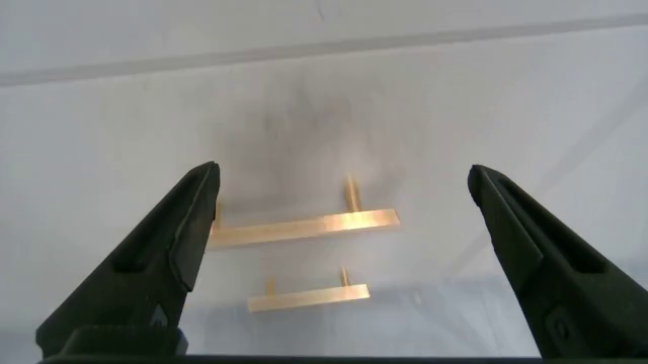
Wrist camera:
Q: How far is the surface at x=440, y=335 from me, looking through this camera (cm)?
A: It's roughly 61.9 cm from the lens.
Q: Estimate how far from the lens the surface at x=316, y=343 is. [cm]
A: It's roughly 63.3 cm from the lens.
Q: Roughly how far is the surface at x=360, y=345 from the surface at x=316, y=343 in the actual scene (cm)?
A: Roughly 8.5 cm.
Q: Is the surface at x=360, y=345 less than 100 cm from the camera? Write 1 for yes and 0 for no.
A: 1
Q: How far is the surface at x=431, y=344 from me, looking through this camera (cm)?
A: About 61.2 cm.
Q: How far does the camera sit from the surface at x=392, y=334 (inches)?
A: Estimated at 24.7 in.
